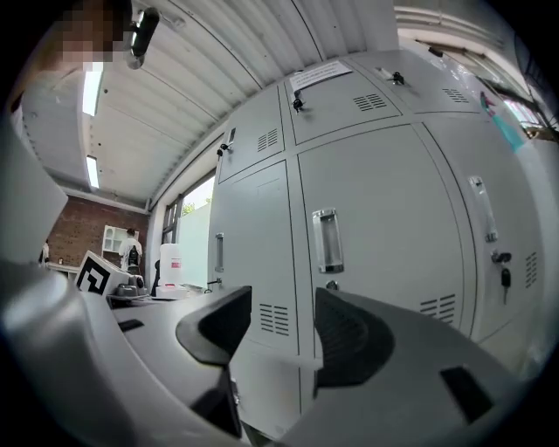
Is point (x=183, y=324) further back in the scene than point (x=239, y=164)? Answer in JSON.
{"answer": false}
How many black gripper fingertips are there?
There are two black gripper fingertips.
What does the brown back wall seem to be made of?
Brick
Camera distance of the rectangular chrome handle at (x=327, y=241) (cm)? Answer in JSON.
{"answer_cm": 21.7}
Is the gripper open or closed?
The gripper is open.
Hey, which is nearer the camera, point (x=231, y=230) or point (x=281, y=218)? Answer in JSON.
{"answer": "point (x=281, y=218)"}
